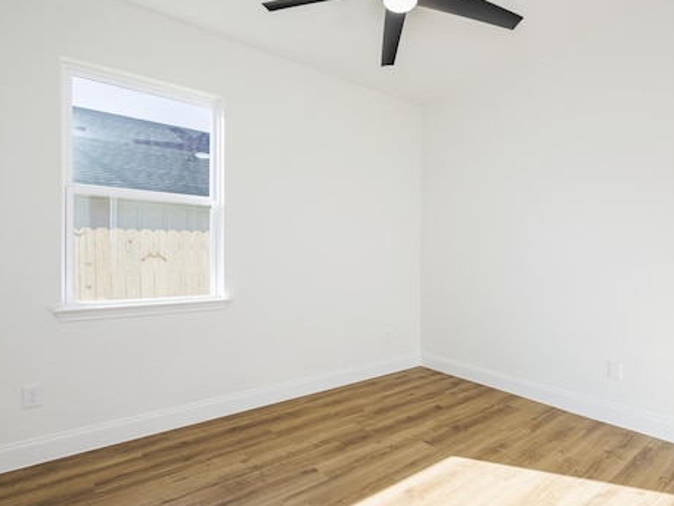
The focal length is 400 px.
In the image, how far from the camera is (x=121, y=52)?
2.72 m

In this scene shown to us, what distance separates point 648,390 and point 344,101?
3245 mm

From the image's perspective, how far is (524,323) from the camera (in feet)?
10.4

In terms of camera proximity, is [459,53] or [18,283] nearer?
[18,283]

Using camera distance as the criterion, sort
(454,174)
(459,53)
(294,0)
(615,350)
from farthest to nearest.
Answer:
(454,174) > (459,53) > (615,350) > (294,0)

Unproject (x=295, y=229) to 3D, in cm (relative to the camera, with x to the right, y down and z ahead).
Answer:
(-31, -19, 338)

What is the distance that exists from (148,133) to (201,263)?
934 millimetres

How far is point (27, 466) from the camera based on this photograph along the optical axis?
2.42m

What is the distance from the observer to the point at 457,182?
379 centimetres

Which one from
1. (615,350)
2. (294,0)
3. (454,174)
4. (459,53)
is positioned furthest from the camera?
(454,174)

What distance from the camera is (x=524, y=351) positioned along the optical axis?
3161mm

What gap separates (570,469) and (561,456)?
0.50 ft

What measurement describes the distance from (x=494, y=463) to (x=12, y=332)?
9.04 feet

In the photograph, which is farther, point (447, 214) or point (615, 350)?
point (447, 214)

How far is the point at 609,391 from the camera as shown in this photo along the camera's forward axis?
8.57 ft

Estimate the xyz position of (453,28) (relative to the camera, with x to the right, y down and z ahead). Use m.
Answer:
(0.82, -1.55, 2.74)

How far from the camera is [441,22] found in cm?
268

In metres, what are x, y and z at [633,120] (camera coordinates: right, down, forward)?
(2.02, -0.90, 2.51)

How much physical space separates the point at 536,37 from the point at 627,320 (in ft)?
6.97

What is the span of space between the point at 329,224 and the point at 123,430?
2048 mm

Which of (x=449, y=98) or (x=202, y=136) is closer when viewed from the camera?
(x=202, y=136)

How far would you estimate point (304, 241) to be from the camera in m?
3.42

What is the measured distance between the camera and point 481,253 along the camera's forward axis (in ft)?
11.7
